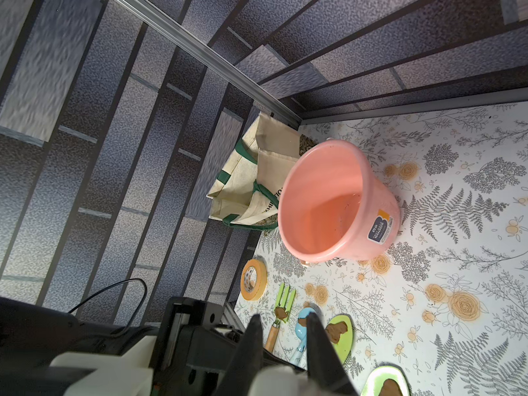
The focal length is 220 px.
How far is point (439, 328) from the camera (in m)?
0.363
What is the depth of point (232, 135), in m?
0.765
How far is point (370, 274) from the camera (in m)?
0.476
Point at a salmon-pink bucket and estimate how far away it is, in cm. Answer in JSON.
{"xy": [339, 212], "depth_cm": 54.9}
